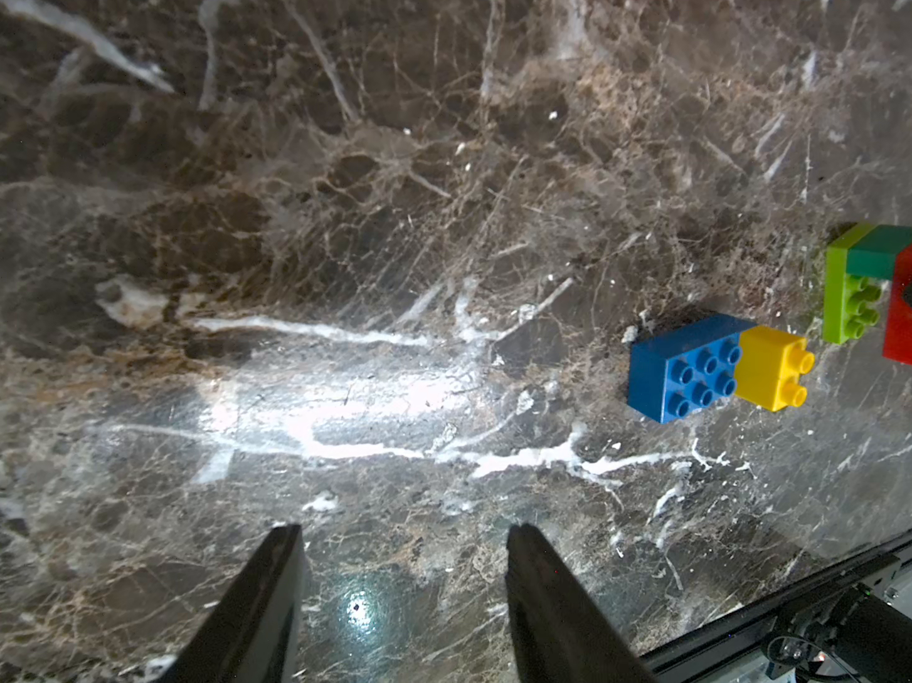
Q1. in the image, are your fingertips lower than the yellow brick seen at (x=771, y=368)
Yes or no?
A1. Yes

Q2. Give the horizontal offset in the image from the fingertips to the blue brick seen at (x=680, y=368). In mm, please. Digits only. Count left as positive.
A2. -123

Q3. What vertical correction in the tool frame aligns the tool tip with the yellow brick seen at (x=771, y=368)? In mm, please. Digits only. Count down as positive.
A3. 21

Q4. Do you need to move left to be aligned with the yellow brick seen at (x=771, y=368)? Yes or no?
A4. No

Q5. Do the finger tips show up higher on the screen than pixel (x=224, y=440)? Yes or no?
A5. No

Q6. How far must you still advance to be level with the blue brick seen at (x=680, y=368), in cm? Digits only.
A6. 9.3

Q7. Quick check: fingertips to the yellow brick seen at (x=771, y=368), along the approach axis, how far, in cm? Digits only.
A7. 9.7

